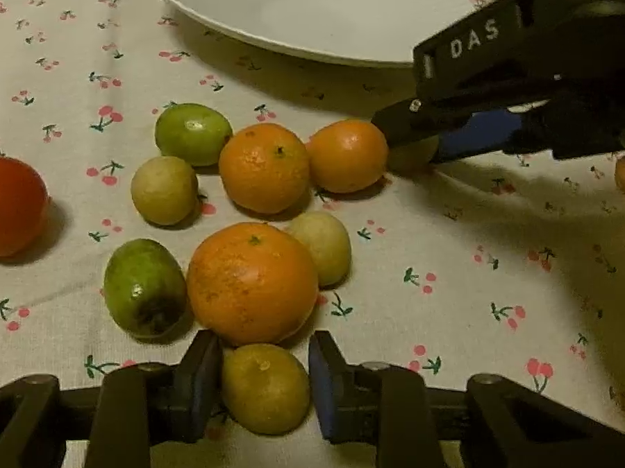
On the image's horizontal axis, does the tan fruit at pixel (x=164, y=186) fall left or right of the pale fruit at pixel (x=323, y=233)? Answer: left
The gripper's maximum opening is 5.9 centimeters. Is the tan fruit at pixel (x=164, y=186) too wide to go between the fingers? Answer: no
